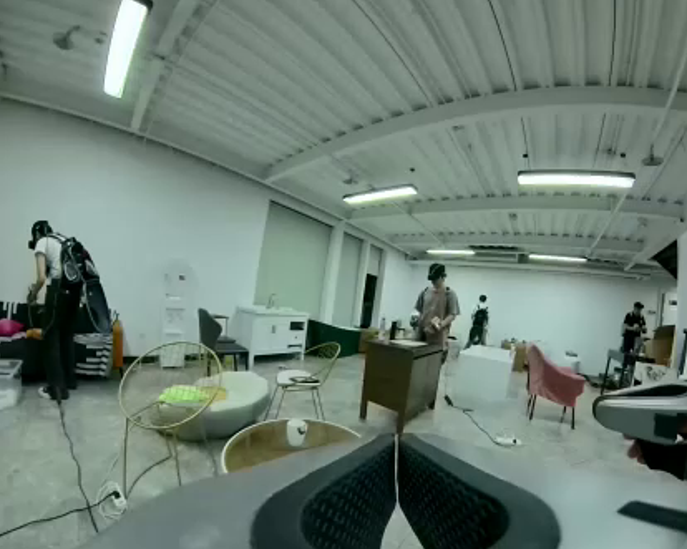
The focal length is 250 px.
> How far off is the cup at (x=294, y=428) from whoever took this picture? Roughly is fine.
Approx. 0.9 m.
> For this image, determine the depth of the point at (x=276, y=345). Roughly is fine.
Approx. 3.6 m.
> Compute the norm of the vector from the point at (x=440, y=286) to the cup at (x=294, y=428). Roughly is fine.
Approx. 2.2 m.
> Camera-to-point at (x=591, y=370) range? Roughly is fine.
Approx. 3.5 m.
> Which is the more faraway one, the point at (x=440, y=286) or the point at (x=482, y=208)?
The point at (x=482, y=208).
